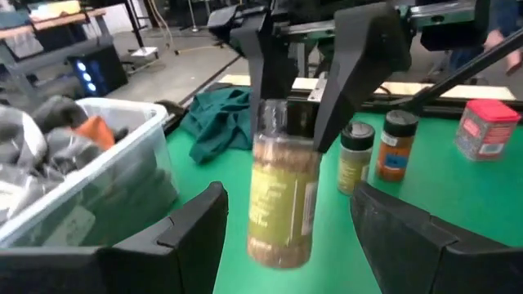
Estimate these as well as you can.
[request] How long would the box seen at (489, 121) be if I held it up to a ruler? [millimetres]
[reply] Approx. 101 mm.
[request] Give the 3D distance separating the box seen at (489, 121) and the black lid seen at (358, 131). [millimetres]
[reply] Approx. 217 mm.
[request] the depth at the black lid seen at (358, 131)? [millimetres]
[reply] Approx. 360 mm.
